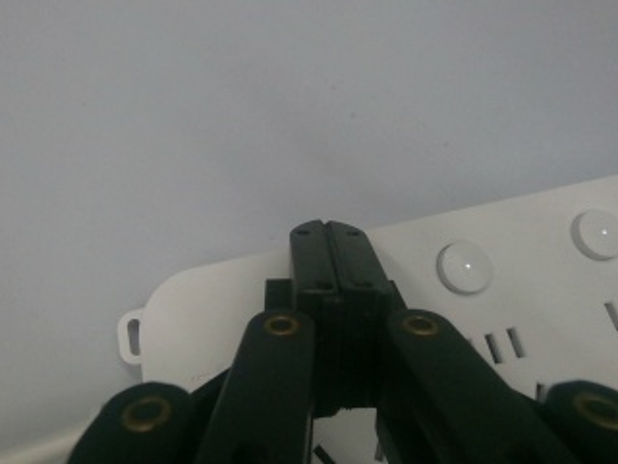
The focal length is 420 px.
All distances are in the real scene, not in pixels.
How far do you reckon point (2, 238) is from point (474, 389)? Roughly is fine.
Roughly 6 in.
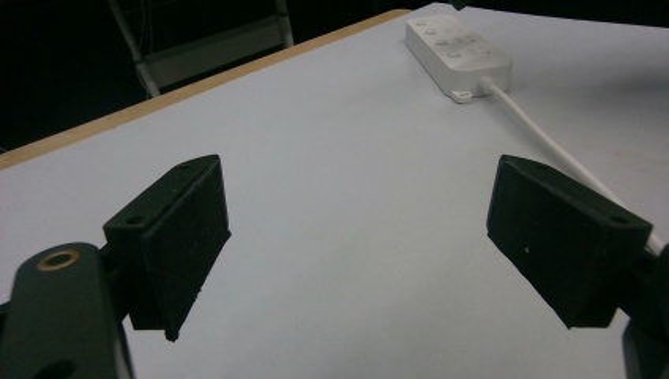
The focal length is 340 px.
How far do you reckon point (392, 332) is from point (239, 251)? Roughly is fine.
Roughly 5 in.
